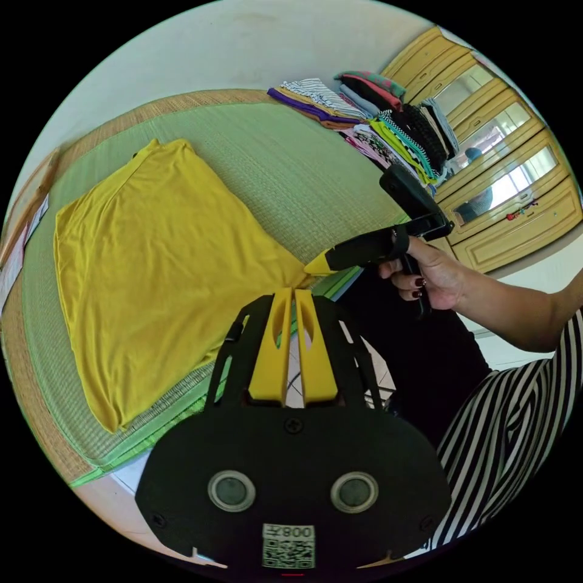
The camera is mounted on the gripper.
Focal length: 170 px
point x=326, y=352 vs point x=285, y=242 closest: point x=326, y=352
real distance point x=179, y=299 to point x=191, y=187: 21 centimeters
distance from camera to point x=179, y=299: 19 centimeters
